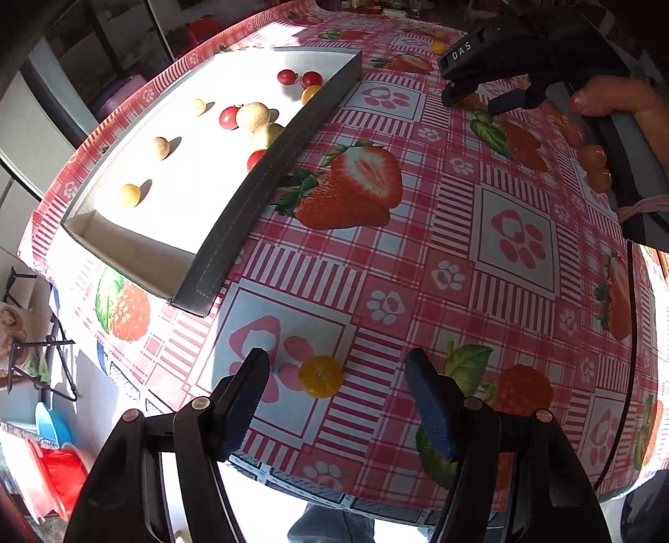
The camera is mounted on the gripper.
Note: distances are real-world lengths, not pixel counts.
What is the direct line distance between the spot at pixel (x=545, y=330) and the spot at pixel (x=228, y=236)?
approximately 195 millimetres
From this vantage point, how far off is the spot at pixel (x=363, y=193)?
approximately 157 millimetres
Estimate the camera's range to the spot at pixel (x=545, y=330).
approximately 120 millimetres
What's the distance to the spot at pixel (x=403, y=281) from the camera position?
approximately 136 millimetres
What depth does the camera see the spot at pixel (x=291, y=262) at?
approximately 143 millimetres
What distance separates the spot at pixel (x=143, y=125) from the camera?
approximately 185 millimetres
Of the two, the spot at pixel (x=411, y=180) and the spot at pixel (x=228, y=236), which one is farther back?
the spot at pixel (x=411, y=180)
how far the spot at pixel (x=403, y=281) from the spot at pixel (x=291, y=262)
approximately 63 millimetres
